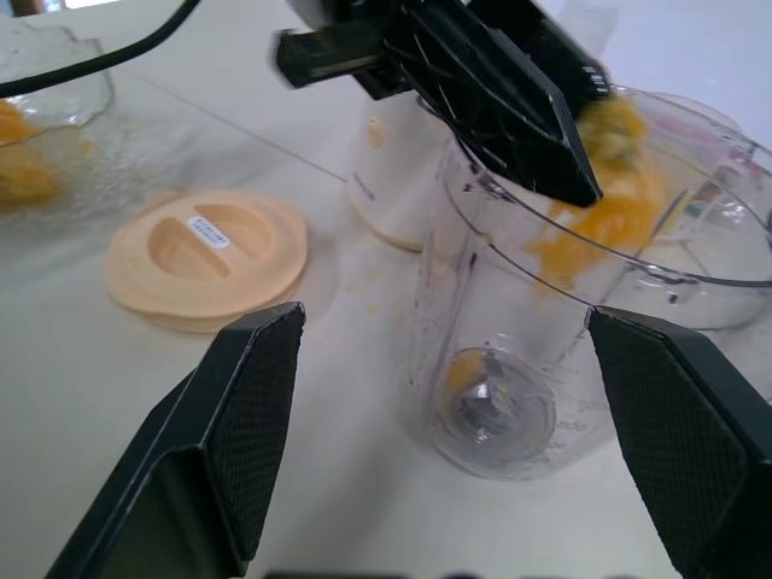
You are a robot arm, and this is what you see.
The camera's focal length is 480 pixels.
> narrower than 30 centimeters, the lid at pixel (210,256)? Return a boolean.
True
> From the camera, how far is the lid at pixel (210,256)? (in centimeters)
32 centimeters.
